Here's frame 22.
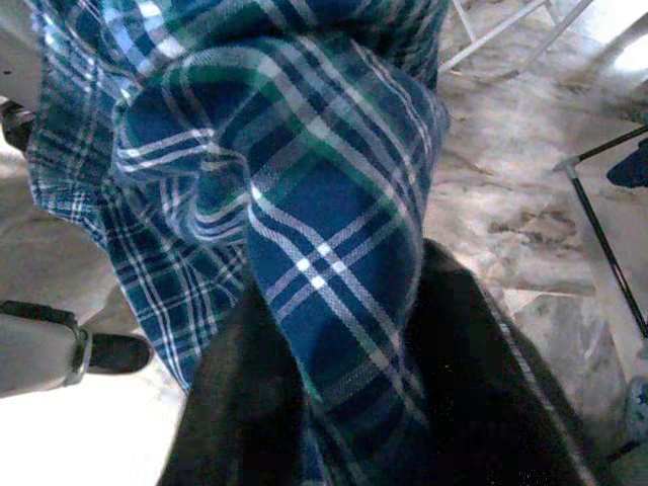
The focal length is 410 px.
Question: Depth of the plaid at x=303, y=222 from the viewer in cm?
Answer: 6.0 centimetres

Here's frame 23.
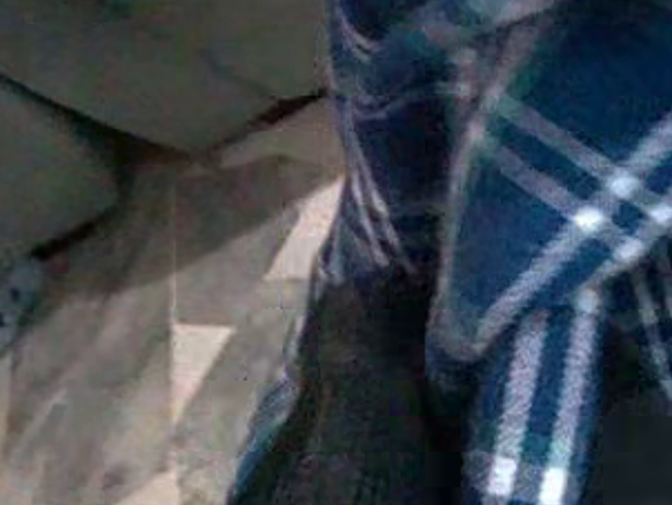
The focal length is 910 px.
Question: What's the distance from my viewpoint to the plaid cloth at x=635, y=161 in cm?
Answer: 6.3 centimetres

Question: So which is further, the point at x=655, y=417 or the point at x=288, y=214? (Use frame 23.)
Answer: The point at x=288, y=214

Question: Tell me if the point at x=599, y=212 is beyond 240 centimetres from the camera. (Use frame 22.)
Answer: No

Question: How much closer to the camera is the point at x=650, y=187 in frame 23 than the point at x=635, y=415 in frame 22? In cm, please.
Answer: 86.9 centimetres

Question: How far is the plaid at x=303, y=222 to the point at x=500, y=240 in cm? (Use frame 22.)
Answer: 101.6 centimetres

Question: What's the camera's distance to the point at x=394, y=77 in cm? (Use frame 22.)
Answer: 7.5 centimetres

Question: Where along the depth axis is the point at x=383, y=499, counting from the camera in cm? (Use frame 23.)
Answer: 6.1 centimetres

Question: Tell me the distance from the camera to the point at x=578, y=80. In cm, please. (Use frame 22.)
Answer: 122.5 centimetres

